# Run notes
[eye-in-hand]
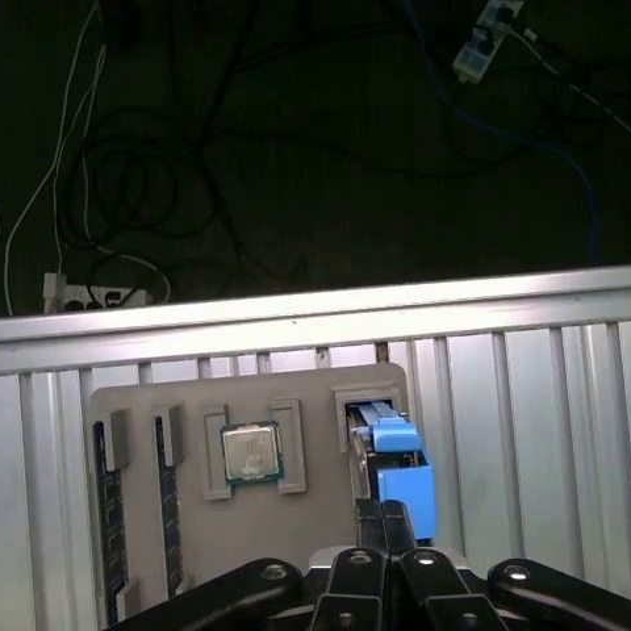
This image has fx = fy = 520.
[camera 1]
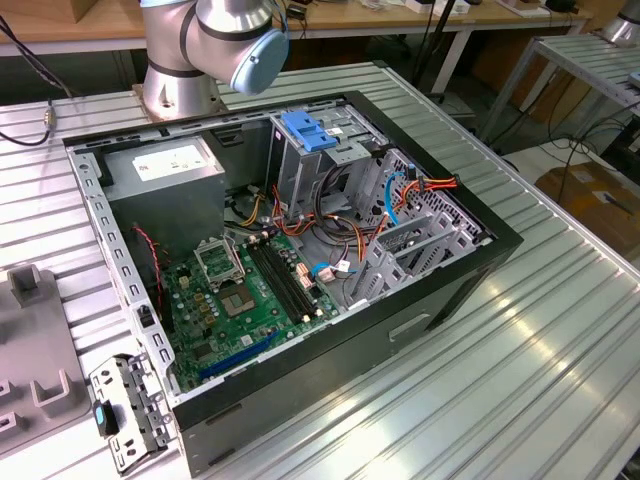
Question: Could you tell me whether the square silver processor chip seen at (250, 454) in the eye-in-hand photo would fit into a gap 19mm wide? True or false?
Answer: False

